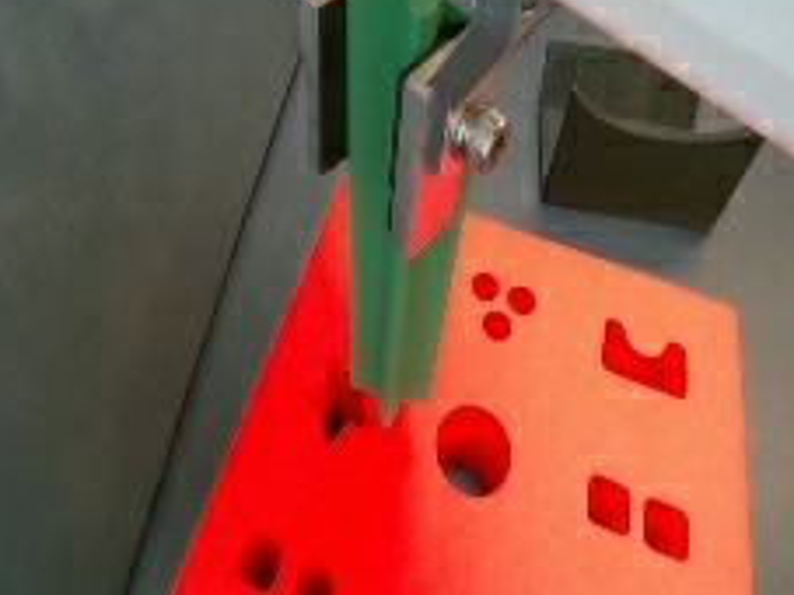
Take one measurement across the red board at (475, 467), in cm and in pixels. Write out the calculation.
Actual size: about 24.3 cm
Edge pixels: (225, 467), (743, 467)
Apparent size = 743 - 225 = 518 px
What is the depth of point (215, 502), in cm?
24.9
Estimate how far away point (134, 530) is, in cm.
28.3
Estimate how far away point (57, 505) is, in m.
0.257
